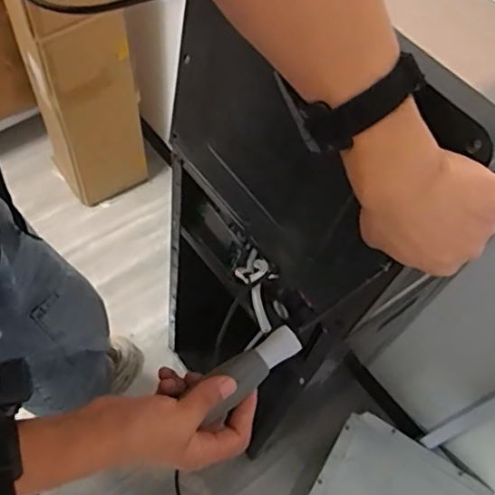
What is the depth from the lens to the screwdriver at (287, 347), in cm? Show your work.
Opposite edges: (211, 428), (383, 267)
Actual span across the line of sight ≈ 19.1 cm
Apparent span = √((383 - 211)² + (428 - 267)²) = 236 px
Focal length ≈ 560 px
Depth = focal length · actual span / apparent span = 560 · 19.1 / 236 = 45.3 cm
